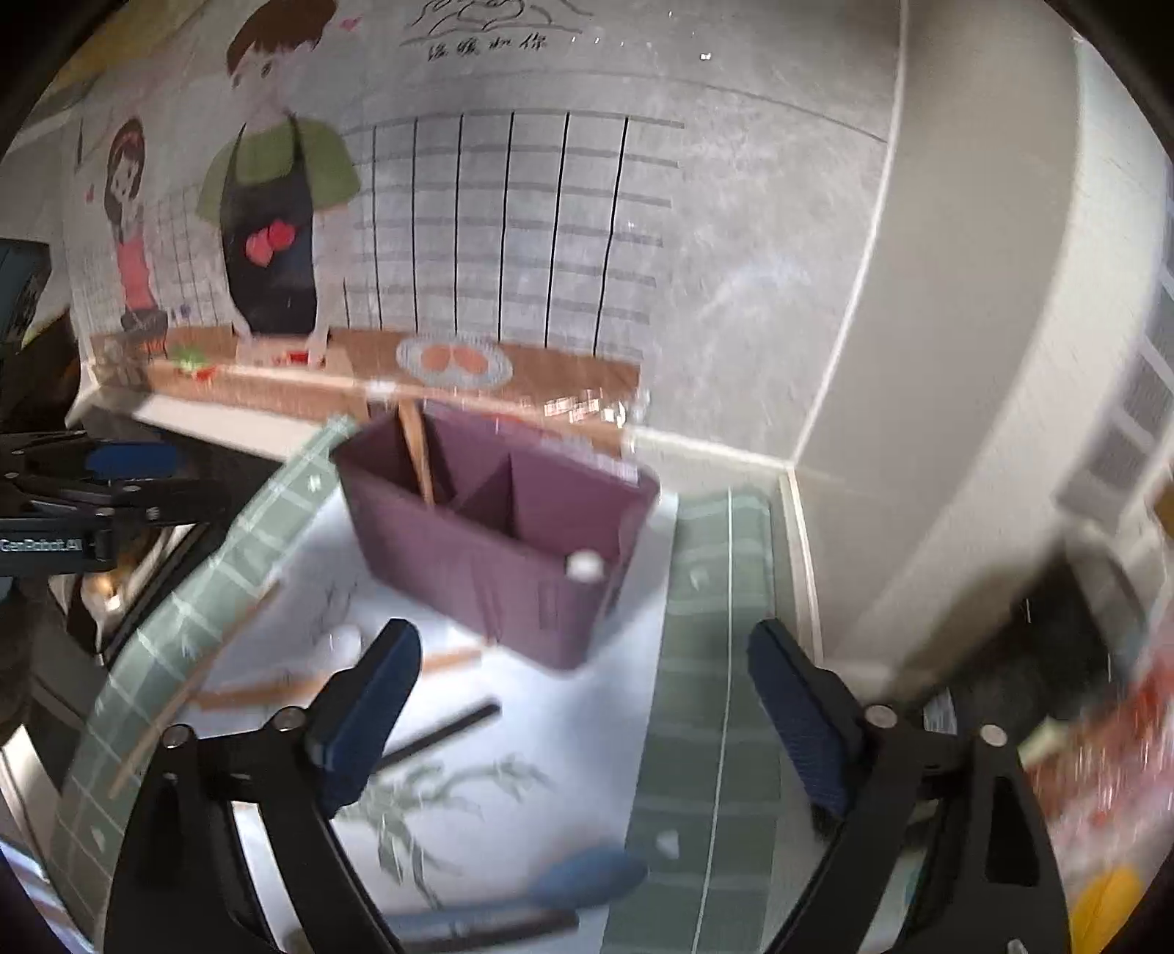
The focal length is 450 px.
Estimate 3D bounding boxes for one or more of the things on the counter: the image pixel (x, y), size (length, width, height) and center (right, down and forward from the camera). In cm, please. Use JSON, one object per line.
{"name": "purple plastic storage box", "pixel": [500, 531], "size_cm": [19.2, 9.3, 10.4], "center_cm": [-6.7, 3.7, 28.1]}

